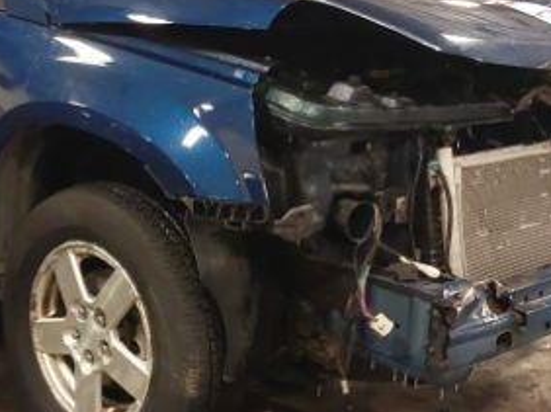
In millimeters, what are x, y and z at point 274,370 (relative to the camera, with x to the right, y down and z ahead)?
(-5, 403, 2427)

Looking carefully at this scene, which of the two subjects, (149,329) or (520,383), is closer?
(149,329)

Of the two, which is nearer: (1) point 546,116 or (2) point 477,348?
(2) point 477,348

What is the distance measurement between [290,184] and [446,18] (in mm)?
537

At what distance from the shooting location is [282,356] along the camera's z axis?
93.0 inches

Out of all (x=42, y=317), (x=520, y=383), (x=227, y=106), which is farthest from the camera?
(x=520, y=383)

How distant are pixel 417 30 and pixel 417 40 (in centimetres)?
5

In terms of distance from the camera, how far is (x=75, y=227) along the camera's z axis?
93.7 inches

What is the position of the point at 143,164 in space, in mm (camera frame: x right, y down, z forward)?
(-308, -96, 2249)

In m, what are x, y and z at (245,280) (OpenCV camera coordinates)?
(-0.07, 0.17, 2.21)

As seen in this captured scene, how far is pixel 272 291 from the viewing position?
7.45 ft

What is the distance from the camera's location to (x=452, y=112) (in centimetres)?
237

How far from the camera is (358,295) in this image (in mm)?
2174

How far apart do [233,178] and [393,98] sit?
1.51ft

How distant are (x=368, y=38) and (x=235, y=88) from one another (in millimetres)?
497

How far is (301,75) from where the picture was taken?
2.28 metres

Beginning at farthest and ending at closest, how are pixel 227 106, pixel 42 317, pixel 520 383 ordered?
pixel 520 383
pixel 42 317
pixel 227 106

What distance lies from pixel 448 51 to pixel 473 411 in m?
1.43

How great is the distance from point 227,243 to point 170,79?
40 cm

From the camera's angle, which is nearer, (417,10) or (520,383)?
(417,10)

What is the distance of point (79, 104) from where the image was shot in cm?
232

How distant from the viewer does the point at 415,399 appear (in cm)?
317

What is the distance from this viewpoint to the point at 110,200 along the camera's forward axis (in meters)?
2.34
